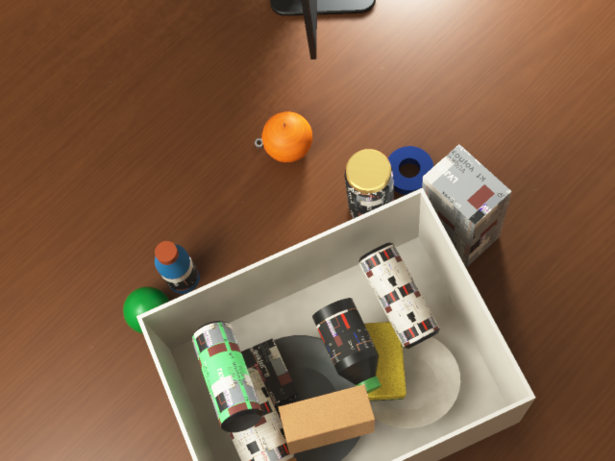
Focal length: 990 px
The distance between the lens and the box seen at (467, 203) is 1.27m.
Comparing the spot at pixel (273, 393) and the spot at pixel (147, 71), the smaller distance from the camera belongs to the spot at pixel (273, 393).
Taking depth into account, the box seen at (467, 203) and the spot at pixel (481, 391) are 0.27m apart.
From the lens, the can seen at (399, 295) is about 1.27m away.
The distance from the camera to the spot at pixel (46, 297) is 1.45m.
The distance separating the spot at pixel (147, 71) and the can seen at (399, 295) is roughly 0.58m.
